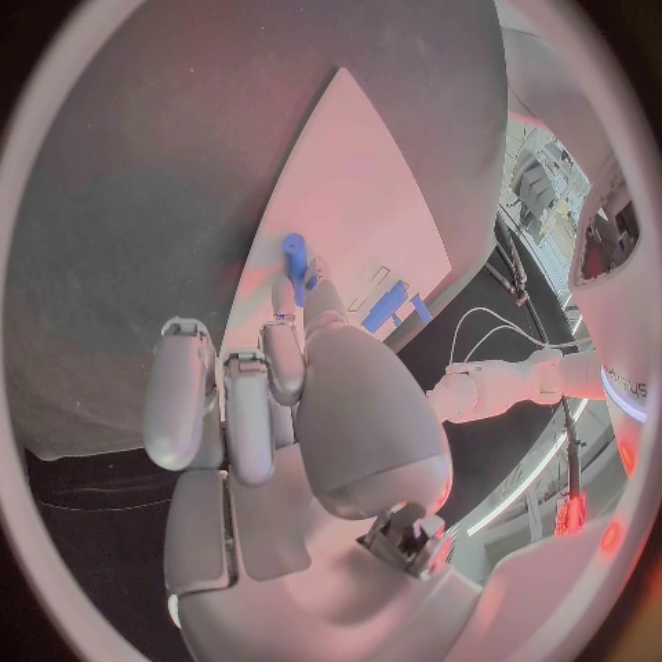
<question>14 cm — is pixel (366, 152) closer than that to the camera?</question>
<answer>yes</answer>
<question>From the camera, how far is the small blue peg at (297, 257)? Measure in cm. Roughly is fine. Tell me briefly.</question>
<answer>I'd estimate 11 cm.</answer>
<question>Report the depth value at pixel (421, 224). Measure in cm. Roughly is fine. Tell me briefly.</question>
<answer>I'd say 16 cm.</answer>
